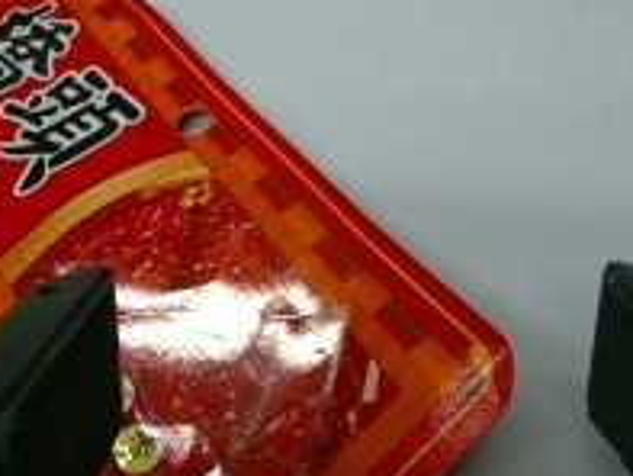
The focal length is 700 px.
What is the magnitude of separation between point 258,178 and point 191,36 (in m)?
0.056

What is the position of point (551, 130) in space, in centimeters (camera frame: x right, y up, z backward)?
(4.6, 2.1, -14.0)

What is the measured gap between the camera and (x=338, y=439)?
11.1cm

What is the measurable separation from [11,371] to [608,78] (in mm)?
125

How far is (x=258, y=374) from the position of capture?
0.119 meters

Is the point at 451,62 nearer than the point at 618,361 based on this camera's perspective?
No

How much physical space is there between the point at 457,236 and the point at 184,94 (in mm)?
72

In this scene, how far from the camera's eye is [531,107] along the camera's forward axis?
14.3cm

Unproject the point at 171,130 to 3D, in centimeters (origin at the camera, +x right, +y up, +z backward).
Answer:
(-3.2, 2.4, -15.4)

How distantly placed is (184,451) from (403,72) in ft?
0.304

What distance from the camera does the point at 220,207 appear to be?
0.139 m

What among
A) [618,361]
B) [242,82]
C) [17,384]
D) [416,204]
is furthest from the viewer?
[242,82]

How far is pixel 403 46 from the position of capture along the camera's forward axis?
0.524 feet

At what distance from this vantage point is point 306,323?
0.122m

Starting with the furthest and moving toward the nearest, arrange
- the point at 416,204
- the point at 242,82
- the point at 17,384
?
the point at 242,82
the point at 416,204
the point at 17,384

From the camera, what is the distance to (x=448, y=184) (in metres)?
0.138

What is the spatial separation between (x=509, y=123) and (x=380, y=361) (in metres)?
0.058

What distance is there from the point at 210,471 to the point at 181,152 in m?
0.069

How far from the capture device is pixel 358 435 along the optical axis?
0.111 m

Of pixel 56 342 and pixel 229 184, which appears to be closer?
pixel 56 342

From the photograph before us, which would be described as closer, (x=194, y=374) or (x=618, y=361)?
(x=618, y=361)

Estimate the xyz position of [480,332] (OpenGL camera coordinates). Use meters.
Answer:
(0.026, -0.015, -0.113)

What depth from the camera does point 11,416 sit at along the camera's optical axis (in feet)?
0.203
